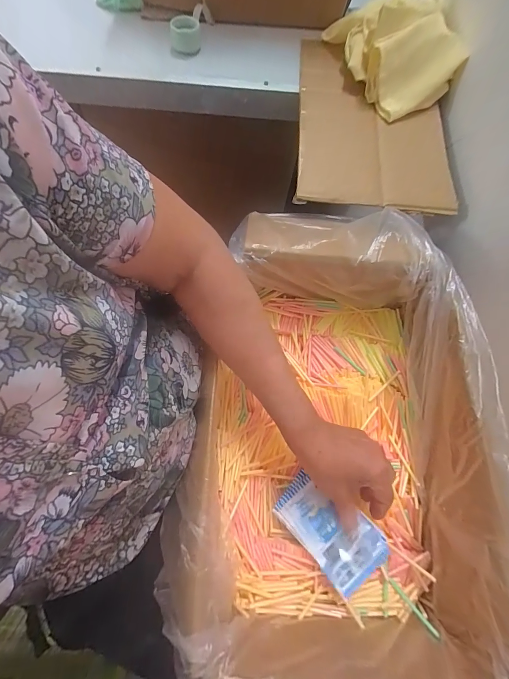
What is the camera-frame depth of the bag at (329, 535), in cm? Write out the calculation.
Edge pixels: (287, 486), (371, 575)
Real size parallel to the image plane ≈ 13.6 cm
Apparent size = sqrt((371 - 287)^2 + (575 - 486)^2) = 122 px
Focal length ≈ 300 px
Distance from the camera = focal length * real size / apparent size = 300 * 13.6 / 122 = 33.4 cm
